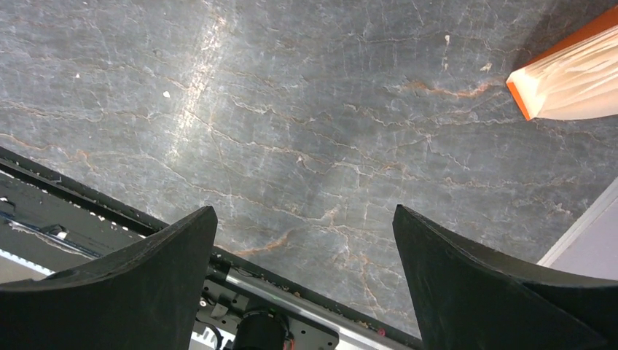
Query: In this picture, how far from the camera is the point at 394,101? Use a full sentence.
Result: The camera sees the point at 394,101 at a depth of 31.9 cm.
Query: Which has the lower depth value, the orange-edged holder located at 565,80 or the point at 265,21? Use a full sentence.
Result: Weighing the orange-edged holder located at 565,80 against the point at 265,21 for camera distance, the nearer is the orange-edged holder located at 565,80.
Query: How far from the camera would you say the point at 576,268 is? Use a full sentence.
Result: The point at 576,268 appears at a camera distance of 36.4 cm.
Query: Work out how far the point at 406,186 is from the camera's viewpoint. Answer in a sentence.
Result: The camera's distance to the point at 406,186 comes out to 34.9 cm.
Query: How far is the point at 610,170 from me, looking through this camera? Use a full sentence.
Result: The point at 610,170 has a depth from the camera of 32.6 cm.
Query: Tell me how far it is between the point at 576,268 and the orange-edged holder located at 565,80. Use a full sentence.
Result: As the crow flies, the point at 576,268 to the orange-edged holder located at 565,80 is 24.5 cm.
